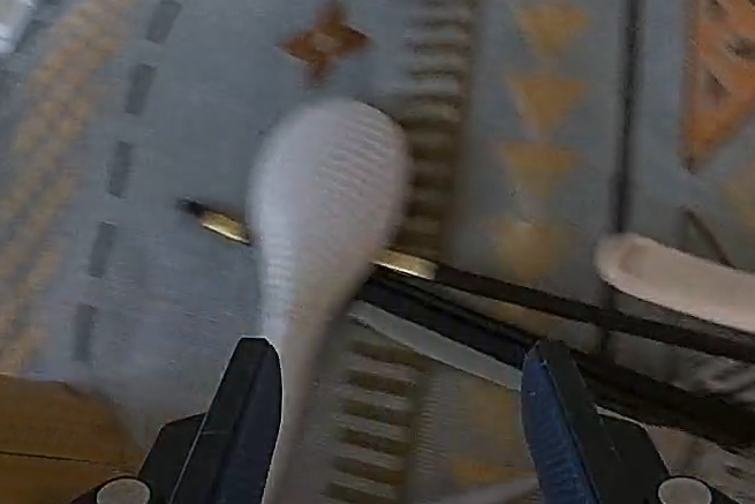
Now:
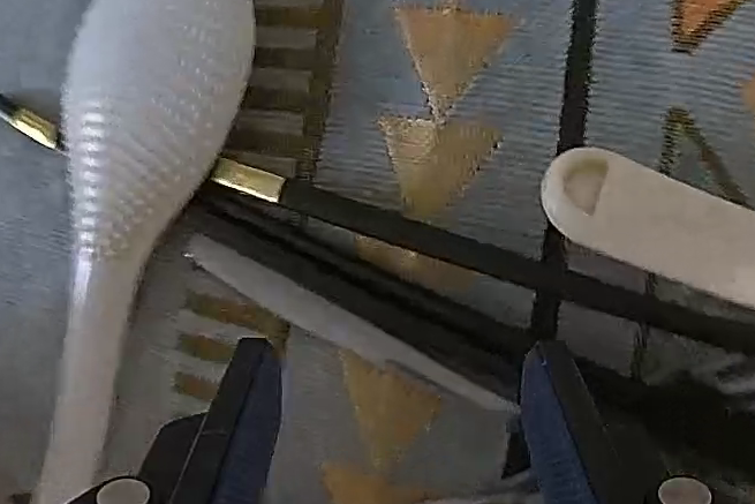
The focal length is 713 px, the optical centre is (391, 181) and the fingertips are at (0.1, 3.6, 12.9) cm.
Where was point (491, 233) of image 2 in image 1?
[569, 291]
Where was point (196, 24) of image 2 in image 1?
[362, 156]
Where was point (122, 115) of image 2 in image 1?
[306, 219]
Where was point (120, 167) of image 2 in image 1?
[306, 256]
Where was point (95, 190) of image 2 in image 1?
[285, 273]
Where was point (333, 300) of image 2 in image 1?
[460, 341]
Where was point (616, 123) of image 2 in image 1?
[647, 219]
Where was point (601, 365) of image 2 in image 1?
[641, 374]
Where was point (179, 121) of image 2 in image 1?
[354, 224]
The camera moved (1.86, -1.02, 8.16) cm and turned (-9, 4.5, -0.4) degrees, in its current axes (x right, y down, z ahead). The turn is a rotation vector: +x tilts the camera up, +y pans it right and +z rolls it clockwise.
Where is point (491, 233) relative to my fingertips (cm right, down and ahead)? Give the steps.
Same point in image 1: (569, 291)
Lens distortion: too large to triangulate
Depth: about 15.0 cm
Right of the camera = (x - centre x) * depth / focal length = (491 - 391) * 15.0 / 713 = 2.1 cm
Down from the camera = (y - centre y) * depth / focal length = (233 - 181) * 15.0 / 713 = 1.1 cm
From the fingertips = (right, down, depth) - fingertips = (2.1, 1.1, 15.0) - (0.1, 3.6, 12.9) = (2.0, -2.5, 2.1) cm
Between the fingers? no
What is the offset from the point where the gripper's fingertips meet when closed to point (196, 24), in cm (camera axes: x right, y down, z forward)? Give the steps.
Same point in image 1: (362, 156)
Lens distortion: too large to triangulate
Depth: about 17.6 cm
Right of the camera: about -5.0 cm
Down from the camera: about -4.0 cm
From the fingertips = (right, down, depth) - fingertips = (-5.0, -4.0, 17.6) - (0.1, 3.6, 12.9) = (-5.1, -7.6, 4.7) cm
Between the fingers? no
